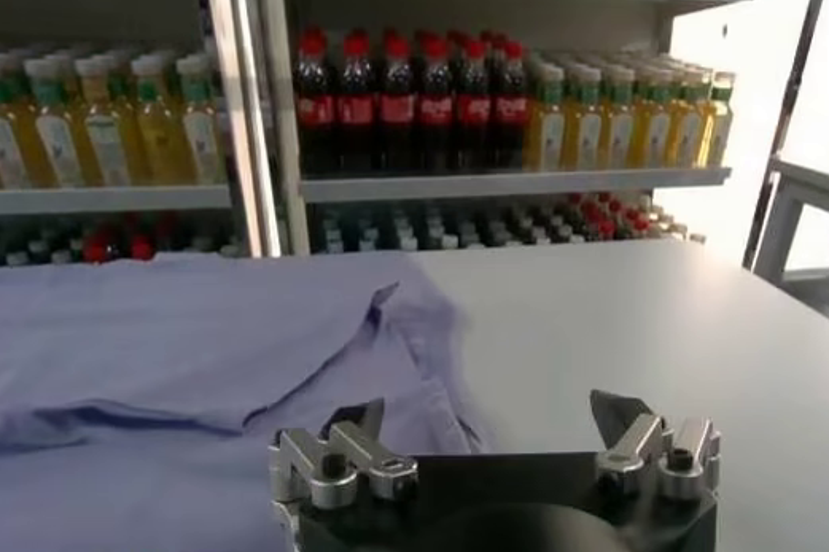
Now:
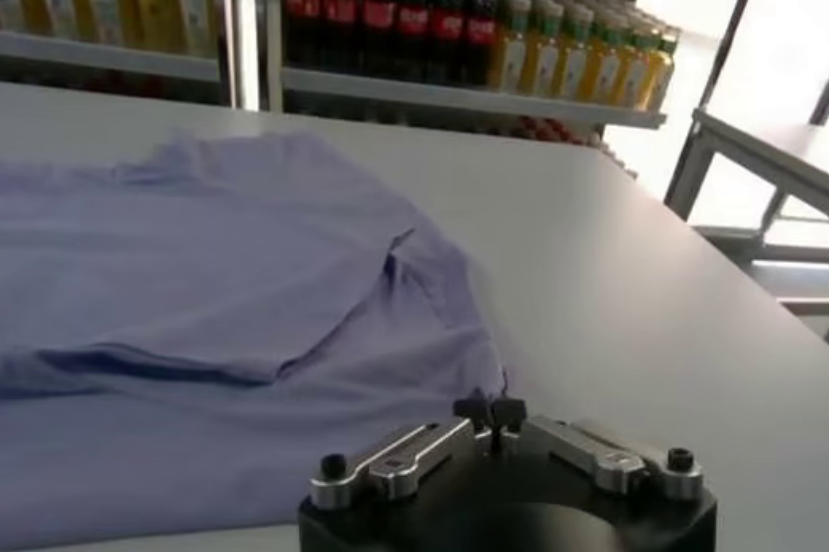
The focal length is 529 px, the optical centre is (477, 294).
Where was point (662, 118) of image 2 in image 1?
[726, 172]
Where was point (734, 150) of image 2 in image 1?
[825, 199]
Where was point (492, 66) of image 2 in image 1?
[529, 144]
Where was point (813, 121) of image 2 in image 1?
out of view
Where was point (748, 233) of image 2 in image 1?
[821, 272]
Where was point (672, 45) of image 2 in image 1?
[726, 92]
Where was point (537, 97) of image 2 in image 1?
[582, 171]
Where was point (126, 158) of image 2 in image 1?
[64, 377]
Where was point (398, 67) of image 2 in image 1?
[425, 161]
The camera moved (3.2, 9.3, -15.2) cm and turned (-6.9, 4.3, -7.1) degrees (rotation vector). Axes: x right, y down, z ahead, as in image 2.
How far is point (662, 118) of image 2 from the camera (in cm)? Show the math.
Match in image 1: (726, 172)
Lens distortion: small
Without the rotation = (726, 172) rotated by (6.9, -4.3, 7.1) degrees = (703, 138)
Disparity in x = 703 - 662 = 41 px
Pixels from centre = 703 - 477 = 226 px
Depth = (focal length * move right - pixels from centre * move ahead) / disparity = (529 * 3.2 - 226 * (-15.2)) / 41 = (1692.8 - (-3435.2)) / 41 = 5128 / 41 = 125.1 cm
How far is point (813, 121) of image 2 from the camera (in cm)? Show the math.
Match in image 1: out of view, so can't triangulate
Depth: about 203.1 cm
